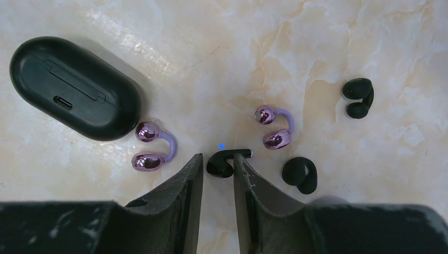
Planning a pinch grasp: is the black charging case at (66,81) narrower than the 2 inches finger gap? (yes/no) yes
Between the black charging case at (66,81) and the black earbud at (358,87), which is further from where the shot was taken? the black earbud
